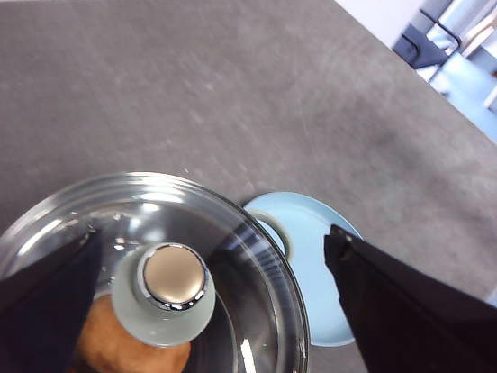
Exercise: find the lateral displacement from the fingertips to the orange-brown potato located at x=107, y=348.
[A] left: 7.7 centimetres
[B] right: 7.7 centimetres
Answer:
A
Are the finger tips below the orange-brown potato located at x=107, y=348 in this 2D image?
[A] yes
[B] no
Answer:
B
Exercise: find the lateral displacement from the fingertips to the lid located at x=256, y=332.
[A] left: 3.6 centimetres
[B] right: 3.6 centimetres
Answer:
B
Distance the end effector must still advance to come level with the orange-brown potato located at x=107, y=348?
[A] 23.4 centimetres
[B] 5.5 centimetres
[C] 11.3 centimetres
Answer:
C
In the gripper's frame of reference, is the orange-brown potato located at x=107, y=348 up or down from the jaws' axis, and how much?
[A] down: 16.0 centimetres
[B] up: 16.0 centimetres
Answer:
A
